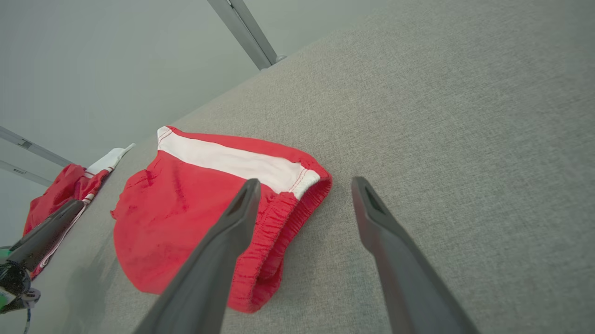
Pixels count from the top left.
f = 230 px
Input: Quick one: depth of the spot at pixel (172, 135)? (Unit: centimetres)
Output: roughly 32.7 centimetres
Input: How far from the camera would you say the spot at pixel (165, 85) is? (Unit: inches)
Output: roughly 27.1 inches
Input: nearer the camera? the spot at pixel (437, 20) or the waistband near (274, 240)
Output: the waistband near (274, 240)
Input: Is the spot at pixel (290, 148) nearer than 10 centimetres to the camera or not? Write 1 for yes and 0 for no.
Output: 0
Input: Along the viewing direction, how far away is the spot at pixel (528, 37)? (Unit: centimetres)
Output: roughly 17.9 centimetres
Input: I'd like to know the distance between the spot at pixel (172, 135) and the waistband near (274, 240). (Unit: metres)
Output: roughly 0.264 metres
